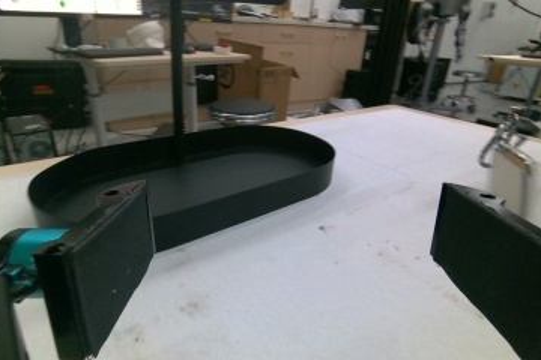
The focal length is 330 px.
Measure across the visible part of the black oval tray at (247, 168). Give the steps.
Real span ≈ 25.0 cm
Edges: (35, 213), (330, 167)
Span in the image = √((330 - 35)² + (213 - 167)²) = 299 px
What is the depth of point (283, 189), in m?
0.295
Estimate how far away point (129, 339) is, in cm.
17.4
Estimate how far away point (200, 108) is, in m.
2.667
